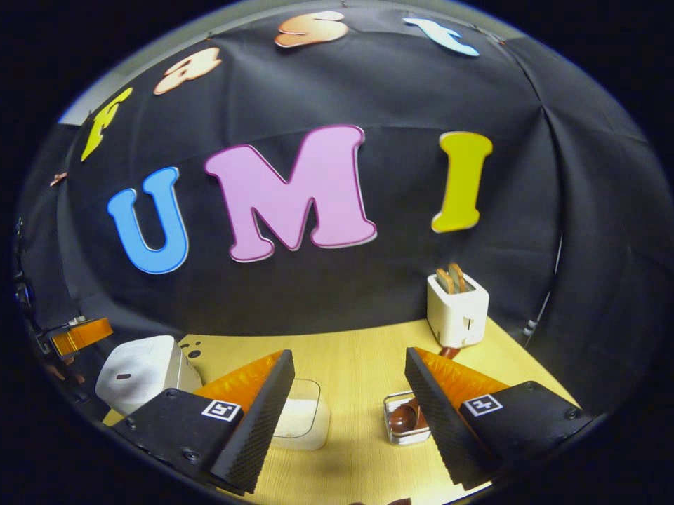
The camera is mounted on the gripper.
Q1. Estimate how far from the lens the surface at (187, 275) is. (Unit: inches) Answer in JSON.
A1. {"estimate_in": 21.1}

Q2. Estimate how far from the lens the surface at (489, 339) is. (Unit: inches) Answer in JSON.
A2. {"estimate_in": 18.2}

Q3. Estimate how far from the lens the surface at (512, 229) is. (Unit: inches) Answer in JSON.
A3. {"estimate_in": 20.1}

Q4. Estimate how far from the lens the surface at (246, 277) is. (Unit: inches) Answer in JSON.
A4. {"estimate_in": 21.8}

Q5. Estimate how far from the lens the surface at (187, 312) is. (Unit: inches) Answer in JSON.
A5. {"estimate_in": 24.2}

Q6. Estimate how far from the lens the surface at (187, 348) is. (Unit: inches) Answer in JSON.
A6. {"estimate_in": 24.8}

